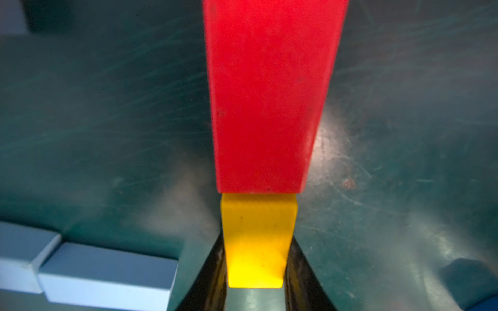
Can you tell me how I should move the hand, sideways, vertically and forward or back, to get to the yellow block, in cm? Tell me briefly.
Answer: Go 0.1 centimetres to the left, 2.9 centimetres up and 1.4 centimetres back.
